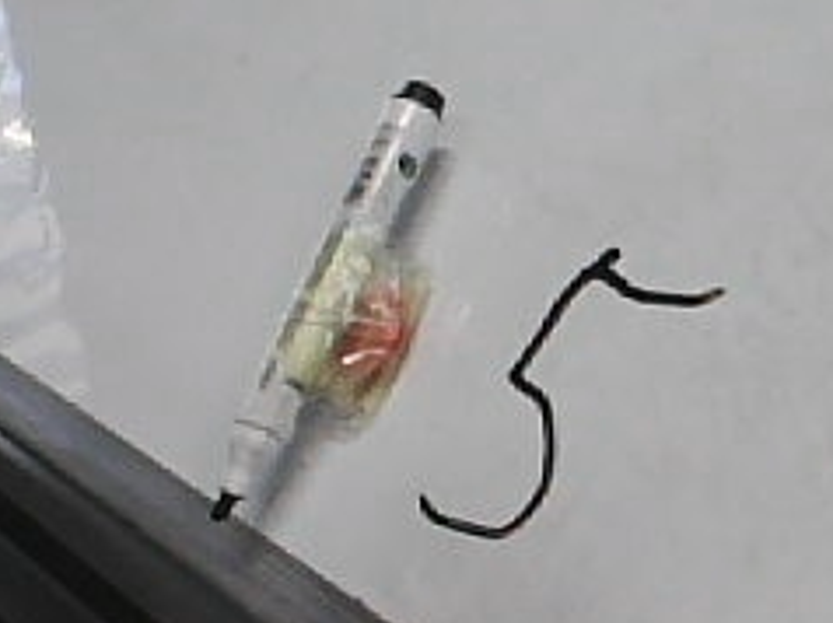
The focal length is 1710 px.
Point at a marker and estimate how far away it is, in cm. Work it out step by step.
Pixel: (295, 369)
Endpoints: (221, 521), (430, 89)
Span in the image = √((430 − 221)² + (521 − 89)²) = 480 px
Real span ≈ 13.3 cm
Depth = focal length × real span ÷ span in the image = 1710 × 13.3 ÷ 480 = 47.4 cm
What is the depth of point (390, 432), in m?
0.452
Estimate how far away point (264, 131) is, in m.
0.553
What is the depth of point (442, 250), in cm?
47.4
